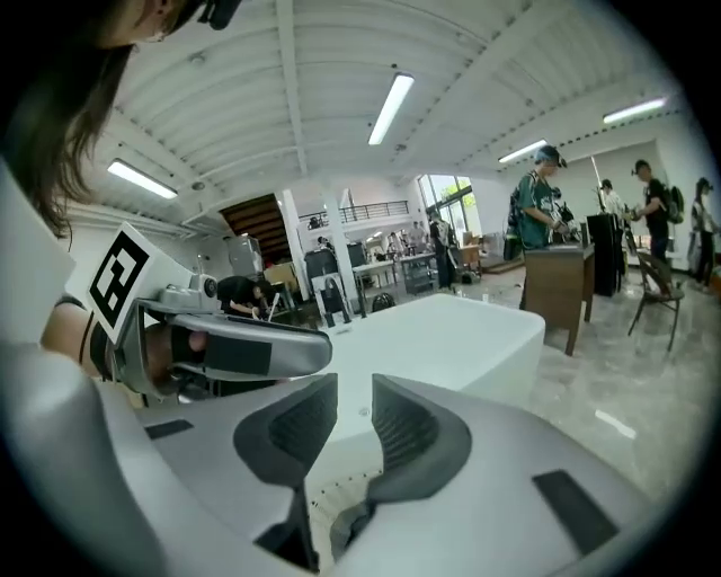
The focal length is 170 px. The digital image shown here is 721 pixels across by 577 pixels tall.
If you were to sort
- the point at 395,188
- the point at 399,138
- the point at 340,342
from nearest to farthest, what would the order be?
1. the point at 340,342
2. the point at 399,138
3. the point at 395,188

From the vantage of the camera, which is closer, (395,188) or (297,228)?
(297,228)

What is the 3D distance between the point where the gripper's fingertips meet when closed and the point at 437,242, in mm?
3339

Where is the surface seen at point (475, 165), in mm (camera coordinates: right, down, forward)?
(2875, -3085, 3114)

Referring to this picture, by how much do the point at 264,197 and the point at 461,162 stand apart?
457.0cm

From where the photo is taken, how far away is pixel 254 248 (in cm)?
310.6

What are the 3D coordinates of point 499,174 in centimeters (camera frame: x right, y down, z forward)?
(408.8, -338.9, 350.5)

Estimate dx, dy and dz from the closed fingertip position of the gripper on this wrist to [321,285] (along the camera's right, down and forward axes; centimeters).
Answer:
(-56.9, -13.3, 250.0)

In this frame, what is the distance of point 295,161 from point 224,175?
3.934ft

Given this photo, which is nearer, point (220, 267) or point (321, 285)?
point (321, 285)

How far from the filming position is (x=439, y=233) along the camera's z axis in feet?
9.40

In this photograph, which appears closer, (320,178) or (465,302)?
(465,302)

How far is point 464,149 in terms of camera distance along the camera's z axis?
2.56m

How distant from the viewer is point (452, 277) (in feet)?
9.95

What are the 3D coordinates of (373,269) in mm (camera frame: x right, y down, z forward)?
(264, -374, 3012)

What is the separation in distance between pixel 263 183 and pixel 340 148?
1.48m

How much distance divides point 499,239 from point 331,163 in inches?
190.52

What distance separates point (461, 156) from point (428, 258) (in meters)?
2.54

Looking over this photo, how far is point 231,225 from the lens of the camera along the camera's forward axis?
3185mm

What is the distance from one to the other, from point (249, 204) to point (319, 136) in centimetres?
202.5

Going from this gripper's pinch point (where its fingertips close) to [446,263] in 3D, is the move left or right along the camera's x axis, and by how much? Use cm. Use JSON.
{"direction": "right", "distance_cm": 164.6}

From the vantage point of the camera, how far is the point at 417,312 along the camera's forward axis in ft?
3.14

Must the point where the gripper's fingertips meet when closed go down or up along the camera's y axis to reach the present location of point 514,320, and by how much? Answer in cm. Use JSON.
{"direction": "down", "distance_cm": 7.4}

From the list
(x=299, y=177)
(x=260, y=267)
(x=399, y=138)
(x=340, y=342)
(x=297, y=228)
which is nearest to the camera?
(x=340, y=342)

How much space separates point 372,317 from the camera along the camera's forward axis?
3.221 ft

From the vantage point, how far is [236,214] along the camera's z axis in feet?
9.85

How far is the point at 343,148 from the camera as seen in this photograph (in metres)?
2.32
